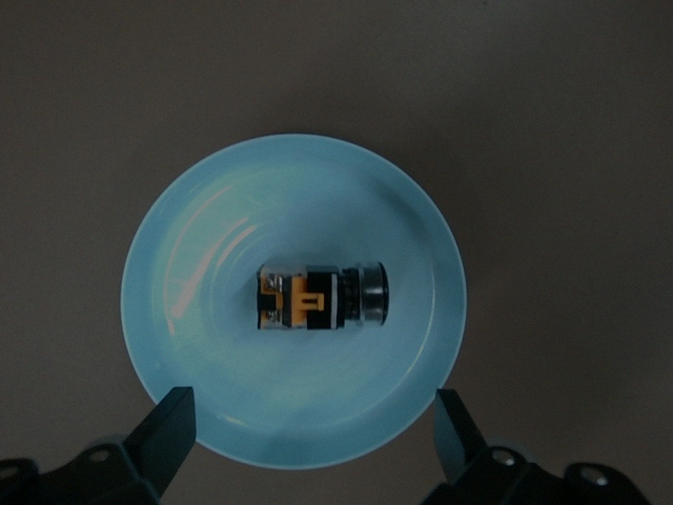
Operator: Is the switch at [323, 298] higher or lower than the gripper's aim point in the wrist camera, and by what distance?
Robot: Up 39 mm
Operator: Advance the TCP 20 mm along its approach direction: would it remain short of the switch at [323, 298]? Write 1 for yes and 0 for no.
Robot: 1
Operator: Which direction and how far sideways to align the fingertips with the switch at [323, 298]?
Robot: Right 2 mm
